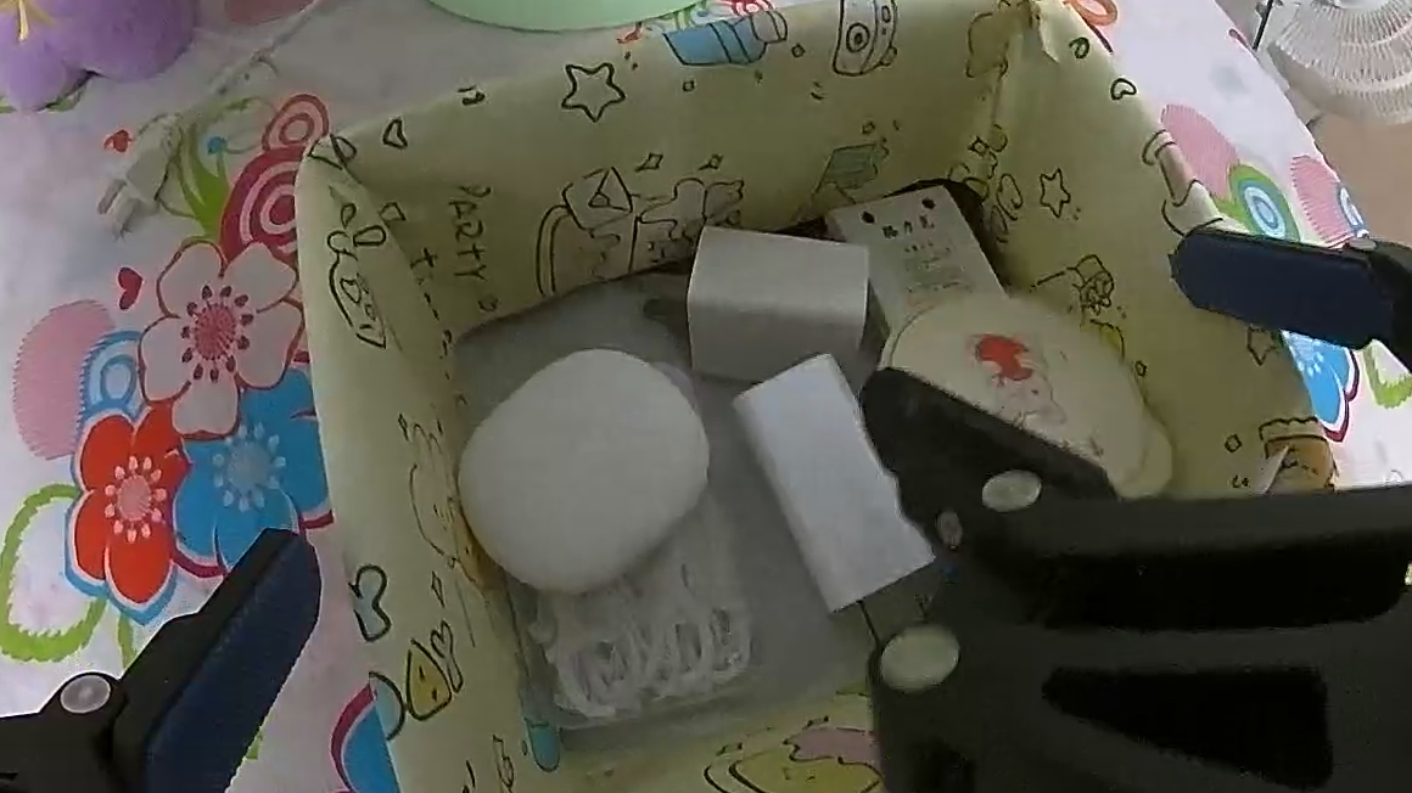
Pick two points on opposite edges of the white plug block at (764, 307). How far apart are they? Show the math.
Physical span ≈ 4.4 cm
Edges: (688, 298), (864, 320)
Apparent span = √((864 − 688)² + (320 − 298)²) = 177 px
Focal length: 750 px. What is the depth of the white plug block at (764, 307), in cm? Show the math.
Depth = focal length × physical span ÷ apparent span = 750 × 4.4 ÷ 177 = 18.6 cm
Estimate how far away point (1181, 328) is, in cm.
14.4
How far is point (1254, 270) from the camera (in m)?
0.112
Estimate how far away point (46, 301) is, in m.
0.239
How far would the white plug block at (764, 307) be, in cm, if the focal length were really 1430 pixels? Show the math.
Depth = focal length × physical span ÷ apparent span = 1430 × 4.4 ÷ 177 = 35.5 cm
